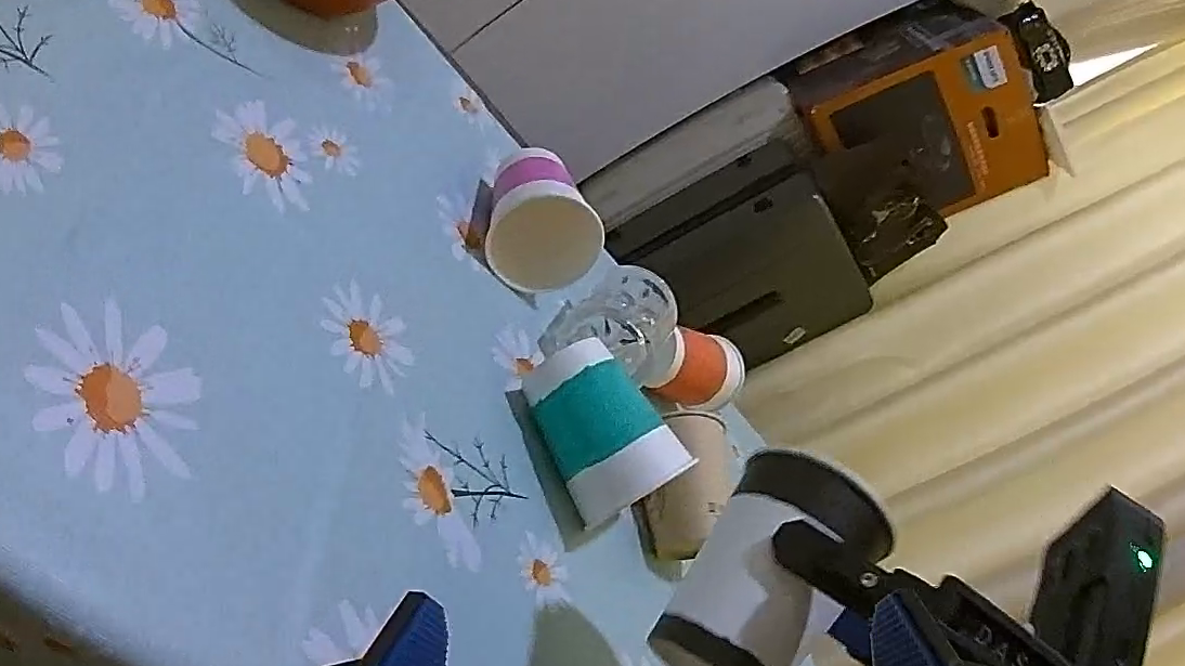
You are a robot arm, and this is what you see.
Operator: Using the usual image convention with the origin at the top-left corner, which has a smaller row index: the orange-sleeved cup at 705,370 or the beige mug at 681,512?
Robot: the orange-sleeved cup
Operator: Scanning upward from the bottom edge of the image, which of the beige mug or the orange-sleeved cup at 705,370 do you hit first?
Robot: the beige mug
